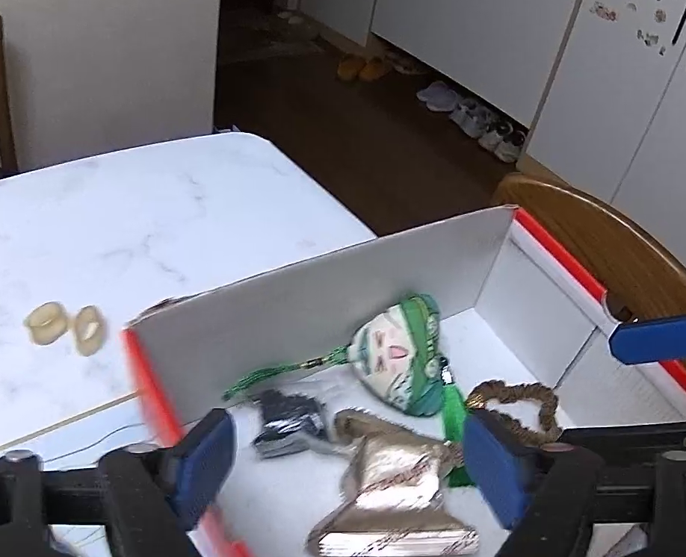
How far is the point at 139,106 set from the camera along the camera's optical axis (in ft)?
4.13

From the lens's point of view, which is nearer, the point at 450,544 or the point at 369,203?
the point at 450,544

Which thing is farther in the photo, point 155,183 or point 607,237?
point 607,237

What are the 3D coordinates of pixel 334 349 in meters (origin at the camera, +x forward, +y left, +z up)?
(0.382, 0.006, -0.049)

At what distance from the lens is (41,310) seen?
1.203ft

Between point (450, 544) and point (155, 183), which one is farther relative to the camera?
point (155, 183)

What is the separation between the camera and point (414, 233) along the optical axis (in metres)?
0.35

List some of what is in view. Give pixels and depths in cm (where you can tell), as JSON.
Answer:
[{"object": "brown bead bracelet", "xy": [513, 400]}, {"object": "gold foil packet", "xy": [394, 497], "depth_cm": 29.3}, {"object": "white cardboard box", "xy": [325, 297], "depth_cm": 34.0}, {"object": "green sachet", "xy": [400, 360], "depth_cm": 35.7}]

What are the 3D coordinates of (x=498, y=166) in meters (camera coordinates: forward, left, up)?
(2.164, -0.624, 0.450)

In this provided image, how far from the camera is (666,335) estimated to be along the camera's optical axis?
0.21 m

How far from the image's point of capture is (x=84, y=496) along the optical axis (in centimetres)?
8.5

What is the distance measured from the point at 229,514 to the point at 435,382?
0.16 meters

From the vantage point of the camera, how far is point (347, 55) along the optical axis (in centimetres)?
271.2

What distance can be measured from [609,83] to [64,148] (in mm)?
1673

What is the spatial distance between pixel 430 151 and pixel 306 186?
67.09 inches

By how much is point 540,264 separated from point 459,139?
1994mm

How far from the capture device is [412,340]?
361 millimetres

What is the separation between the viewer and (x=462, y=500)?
33.4cm
